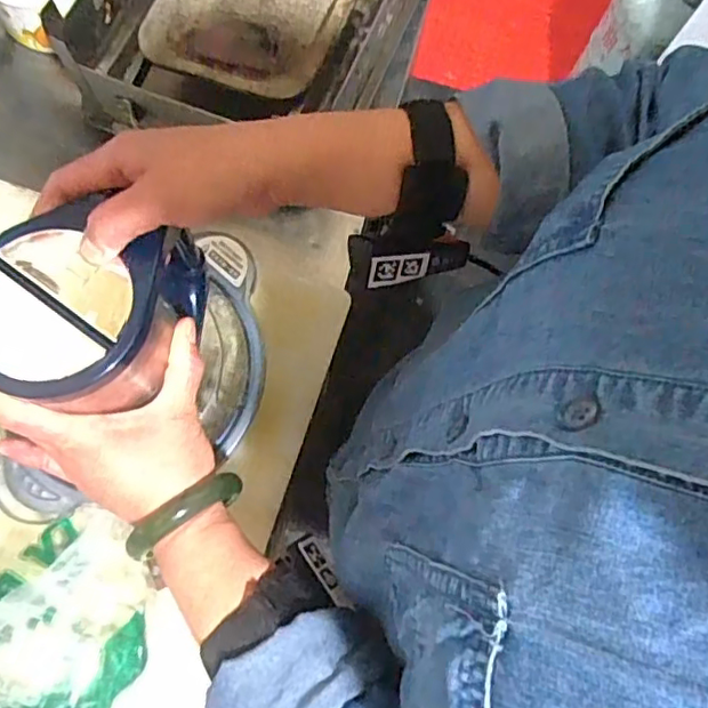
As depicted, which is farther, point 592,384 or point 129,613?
point 129,613

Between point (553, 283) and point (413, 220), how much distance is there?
6.66 inches

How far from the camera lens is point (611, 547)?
0.552ft

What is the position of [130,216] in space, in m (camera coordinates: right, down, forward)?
(-0.109, -0.067, 0.311)

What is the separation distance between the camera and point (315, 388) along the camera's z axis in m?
0.604

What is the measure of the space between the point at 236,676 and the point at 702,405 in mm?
263

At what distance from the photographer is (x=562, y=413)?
0.193 meters

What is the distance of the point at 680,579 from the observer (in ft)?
0.521

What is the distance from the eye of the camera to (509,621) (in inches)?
6.97

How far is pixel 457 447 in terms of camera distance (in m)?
0.255

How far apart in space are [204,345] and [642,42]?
1344mm

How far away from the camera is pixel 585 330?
0.653 feet

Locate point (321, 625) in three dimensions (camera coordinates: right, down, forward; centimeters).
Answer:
(-1.7, 13.6, 34.8)

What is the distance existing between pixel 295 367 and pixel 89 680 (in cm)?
29.0

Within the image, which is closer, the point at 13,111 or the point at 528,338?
the point at 528,338

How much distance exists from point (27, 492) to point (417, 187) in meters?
0.331

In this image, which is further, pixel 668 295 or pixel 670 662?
pixel 668 295

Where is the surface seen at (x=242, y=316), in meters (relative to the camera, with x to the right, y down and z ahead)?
(-0.083, -0.029, 0.487)

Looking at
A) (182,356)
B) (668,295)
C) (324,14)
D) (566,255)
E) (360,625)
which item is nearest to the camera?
(668,295)

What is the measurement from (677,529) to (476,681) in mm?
64

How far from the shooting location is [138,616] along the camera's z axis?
487 millimetres

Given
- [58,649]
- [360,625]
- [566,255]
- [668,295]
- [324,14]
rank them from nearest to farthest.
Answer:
[668,295], [566,255], [360,625], [58,649], [324,14]

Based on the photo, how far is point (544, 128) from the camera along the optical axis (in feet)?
1.118
